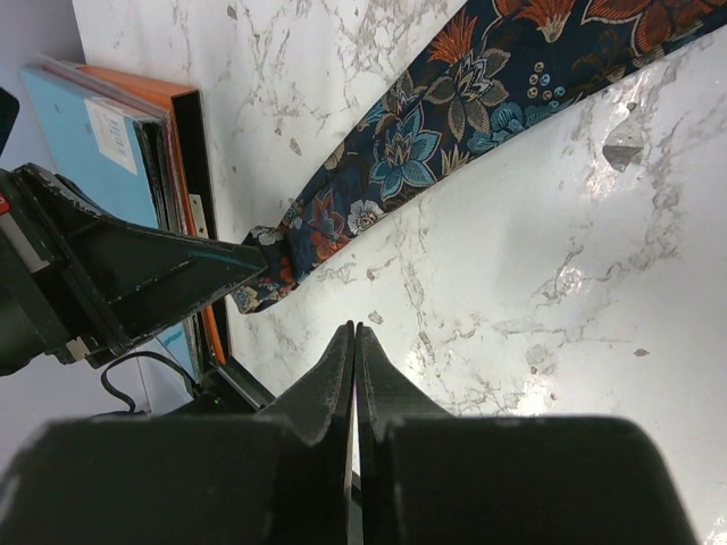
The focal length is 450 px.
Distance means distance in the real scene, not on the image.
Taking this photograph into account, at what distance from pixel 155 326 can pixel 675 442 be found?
227 mm

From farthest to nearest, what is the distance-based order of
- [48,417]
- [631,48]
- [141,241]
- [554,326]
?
[48,417]
[141,241]
[554,326]
[631,48]

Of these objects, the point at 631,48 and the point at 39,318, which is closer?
the point at 631,48

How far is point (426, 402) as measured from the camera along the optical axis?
0.276 ft

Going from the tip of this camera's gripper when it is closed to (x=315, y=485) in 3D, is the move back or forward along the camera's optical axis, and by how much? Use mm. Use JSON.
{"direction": "back", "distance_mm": 98}

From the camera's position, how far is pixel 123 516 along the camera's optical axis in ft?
0.10

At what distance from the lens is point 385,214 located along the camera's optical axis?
0.638 feet

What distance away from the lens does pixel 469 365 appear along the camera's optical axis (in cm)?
20.5

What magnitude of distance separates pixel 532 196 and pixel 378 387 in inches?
4.00

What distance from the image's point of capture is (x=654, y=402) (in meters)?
0.15

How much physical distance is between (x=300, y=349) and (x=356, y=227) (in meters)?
0.14

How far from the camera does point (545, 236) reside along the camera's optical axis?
15.9 centimetres

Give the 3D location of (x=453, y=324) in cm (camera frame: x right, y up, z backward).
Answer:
(4.2, -2.3, -20.4)

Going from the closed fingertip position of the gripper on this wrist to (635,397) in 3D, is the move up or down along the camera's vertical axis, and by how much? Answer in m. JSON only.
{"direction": "down", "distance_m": 0.023}

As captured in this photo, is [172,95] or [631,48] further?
[172,95]

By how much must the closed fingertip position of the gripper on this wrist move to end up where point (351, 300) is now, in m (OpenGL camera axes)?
(-0.004, 0.006, -0.106)

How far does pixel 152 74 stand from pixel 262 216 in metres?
0.16

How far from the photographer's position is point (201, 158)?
0.32 metres

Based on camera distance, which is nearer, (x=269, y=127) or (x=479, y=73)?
(x=479, y=73)

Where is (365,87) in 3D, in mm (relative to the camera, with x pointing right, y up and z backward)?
(2, 83, -197)

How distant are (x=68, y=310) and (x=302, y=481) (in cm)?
21.4

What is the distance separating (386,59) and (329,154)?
0.06 m

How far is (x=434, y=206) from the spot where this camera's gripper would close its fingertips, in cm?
7.3

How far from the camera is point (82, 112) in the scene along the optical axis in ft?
1.17

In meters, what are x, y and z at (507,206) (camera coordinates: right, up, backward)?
(0.055, 0.025, -0.166)

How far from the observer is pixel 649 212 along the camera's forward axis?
5.24 inches

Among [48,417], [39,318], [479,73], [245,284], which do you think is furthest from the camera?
[48,417]
